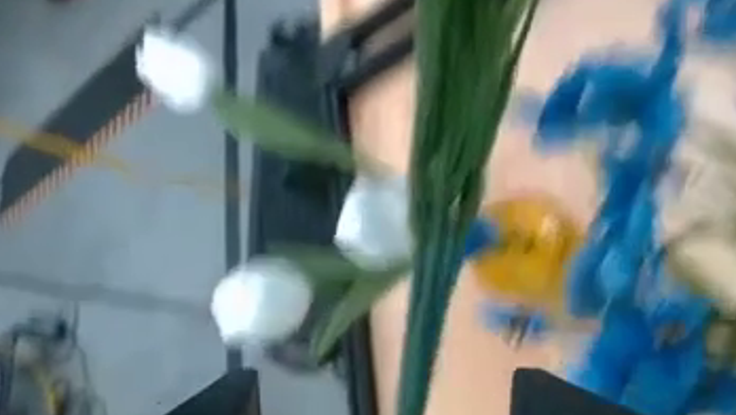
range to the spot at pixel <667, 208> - 0.199 metres
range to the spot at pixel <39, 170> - 3.740 metres
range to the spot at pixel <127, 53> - 3.428 metres
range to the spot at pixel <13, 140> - 4.202 metres
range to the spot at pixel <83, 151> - 3.421 metres
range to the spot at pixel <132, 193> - 2.972 metres
